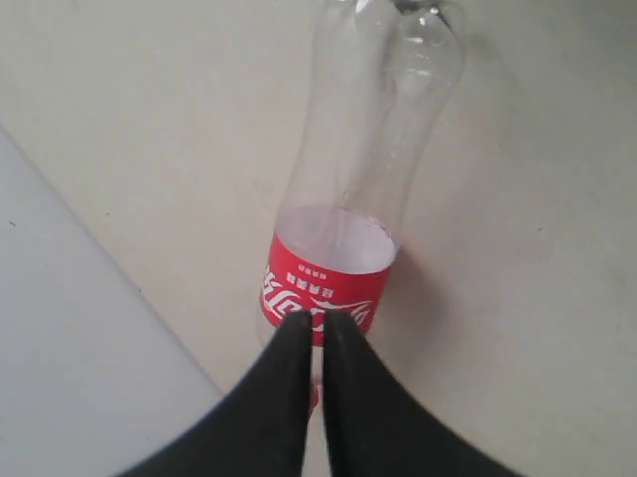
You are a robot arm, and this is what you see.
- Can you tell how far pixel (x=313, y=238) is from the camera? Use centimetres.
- About 23.2 centimetres.
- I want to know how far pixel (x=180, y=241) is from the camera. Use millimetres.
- 350 millimetres from the camera.
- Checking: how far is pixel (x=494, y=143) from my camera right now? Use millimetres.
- Maybe 227 millimetres.
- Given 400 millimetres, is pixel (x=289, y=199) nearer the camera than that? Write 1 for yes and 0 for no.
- 1
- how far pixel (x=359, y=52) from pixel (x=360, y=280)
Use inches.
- Straight line: 4.4 inches.
